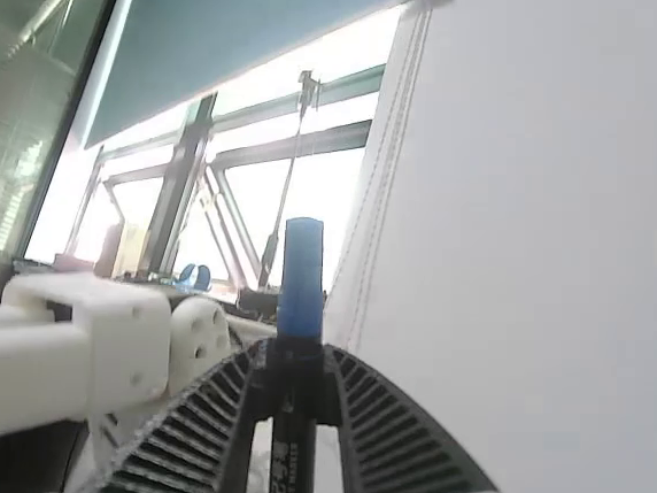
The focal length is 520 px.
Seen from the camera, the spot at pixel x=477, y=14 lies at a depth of 28in.
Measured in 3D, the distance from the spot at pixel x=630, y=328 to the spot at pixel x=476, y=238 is 7in.
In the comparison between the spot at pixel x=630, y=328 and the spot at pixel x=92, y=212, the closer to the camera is the spot at pixel x=630, y=328.
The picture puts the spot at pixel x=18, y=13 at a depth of 91in.
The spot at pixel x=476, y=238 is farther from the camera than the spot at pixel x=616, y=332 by 5in.
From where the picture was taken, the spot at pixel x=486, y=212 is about 23in away.
